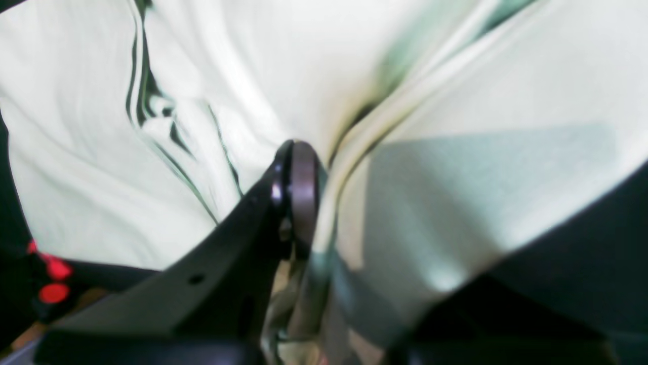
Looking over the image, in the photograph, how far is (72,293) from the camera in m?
0.275

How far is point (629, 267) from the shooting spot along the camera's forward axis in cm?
14.4

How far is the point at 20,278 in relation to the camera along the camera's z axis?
0.278 meters

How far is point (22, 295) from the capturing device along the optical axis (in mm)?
273

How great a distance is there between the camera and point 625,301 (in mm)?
148

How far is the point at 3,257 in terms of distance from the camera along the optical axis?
0.296 meters

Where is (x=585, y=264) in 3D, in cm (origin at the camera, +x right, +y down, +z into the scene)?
(14.2, 4.4, 14.9)

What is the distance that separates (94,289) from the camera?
27.3 cm

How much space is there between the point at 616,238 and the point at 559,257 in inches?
1.08

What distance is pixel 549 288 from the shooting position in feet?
0.515

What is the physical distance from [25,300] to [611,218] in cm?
47.5

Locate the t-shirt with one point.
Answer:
[455, 203]

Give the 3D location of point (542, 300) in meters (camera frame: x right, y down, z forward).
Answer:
(0.126, 0.068, 0.159)
